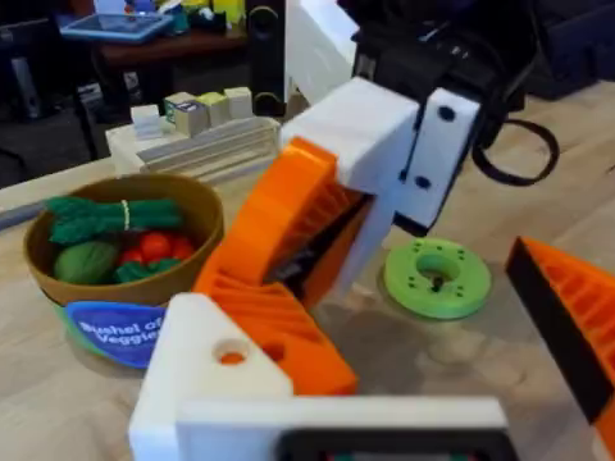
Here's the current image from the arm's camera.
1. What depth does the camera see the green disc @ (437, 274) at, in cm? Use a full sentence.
Looking through the camera, the green disc @ (437, 274) is about 42.1 cm away.
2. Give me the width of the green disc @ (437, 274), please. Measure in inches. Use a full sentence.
The green disc @ (437, 274) has a width of 3.4 in.
